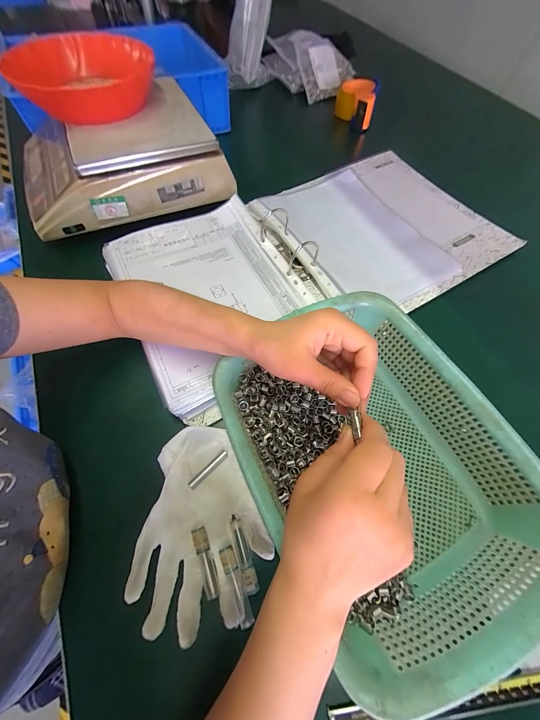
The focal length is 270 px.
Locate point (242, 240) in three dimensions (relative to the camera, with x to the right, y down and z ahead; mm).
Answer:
(-45, -192, 427)

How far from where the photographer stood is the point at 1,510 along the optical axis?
196mm

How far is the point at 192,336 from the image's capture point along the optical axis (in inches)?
10.49

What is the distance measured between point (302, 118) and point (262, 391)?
2.594 feet

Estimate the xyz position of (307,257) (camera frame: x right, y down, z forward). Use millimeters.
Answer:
(58, -159, 412)

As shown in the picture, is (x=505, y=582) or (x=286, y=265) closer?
(x=505, y=582)

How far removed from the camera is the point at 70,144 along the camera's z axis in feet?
1.193

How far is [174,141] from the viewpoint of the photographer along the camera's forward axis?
38.1 centimetres

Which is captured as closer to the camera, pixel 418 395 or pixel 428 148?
pixel 418 395

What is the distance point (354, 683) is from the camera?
17.4cm

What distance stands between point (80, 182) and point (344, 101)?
25.05 inches

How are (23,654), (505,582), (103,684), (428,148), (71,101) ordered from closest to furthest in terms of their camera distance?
(23,654) < (505,582) < (103,684) < (71,101) < (428,148)

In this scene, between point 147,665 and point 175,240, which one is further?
point 175,240

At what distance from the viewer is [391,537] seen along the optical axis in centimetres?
15.0

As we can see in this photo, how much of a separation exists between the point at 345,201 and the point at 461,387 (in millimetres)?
412

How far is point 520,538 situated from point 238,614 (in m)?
0.254

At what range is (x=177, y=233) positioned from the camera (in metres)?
0.426

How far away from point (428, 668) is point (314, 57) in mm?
1042

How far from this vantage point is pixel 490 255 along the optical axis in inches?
17.60

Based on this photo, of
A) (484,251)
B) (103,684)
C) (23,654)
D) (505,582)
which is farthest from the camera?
(484,251)

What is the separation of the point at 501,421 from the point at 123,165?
0.539m

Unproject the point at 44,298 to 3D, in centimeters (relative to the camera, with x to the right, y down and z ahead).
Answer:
(-21.1, -5.8, 24.9)

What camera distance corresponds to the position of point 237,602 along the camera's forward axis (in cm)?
23.7
